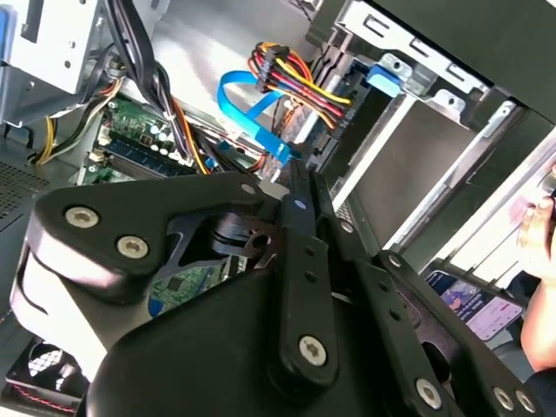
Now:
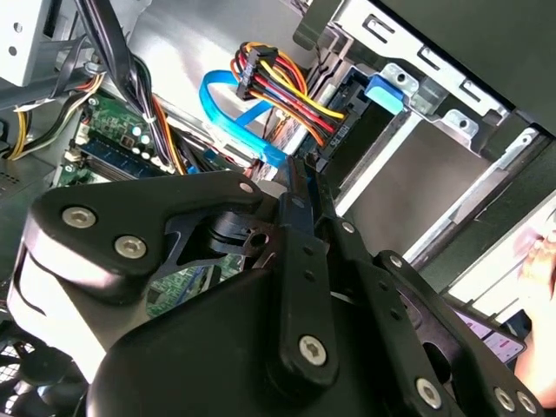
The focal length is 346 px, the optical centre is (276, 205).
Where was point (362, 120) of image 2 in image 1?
[366, 103]
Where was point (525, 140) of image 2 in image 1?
[504, 111]
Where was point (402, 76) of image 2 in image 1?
[398, 64]
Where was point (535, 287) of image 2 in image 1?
[532, 252]
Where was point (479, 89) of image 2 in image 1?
[463, 71]
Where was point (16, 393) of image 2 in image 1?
[62, 376]
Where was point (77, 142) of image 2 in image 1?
[101, 143]
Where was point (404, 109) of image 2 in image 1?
[401, 92]
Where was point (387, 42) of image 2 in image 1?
[383, 36]
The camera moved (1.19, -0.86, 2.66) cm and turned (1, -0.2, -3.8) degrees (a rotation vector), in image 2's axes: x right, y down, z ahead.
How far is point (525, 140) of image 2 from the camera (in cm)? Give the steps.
In image 1: (504, 111)
Lens distortion: small
Without the rotation = (504, 111) rotated by (-1, 0.2, 3.8) degrees = (510, 133)
Shift in x = 510 - 525 = -15 px
Pixels from centre = 510 - 276 = 234 px
Depth = (focal length * move right - pixels from centre * move ahead) / shift = (346 * 1.19 - 234 * 2.66) / (-15) = (411.74 - 622.44) / (-15) = -210.7 / (-15) = 14.0 cm
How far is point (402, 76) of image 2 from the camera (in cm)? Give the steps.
In image 1: (398, 64)
Lens distortion: small
Without the rotation = (398, 64) rotated by (-1, 0.2, 3.8) degrees = (407, 79)
Shift in x = 407 - 402 = 5 px, too small to triangulate
Estimated depth: about 14.4 cm
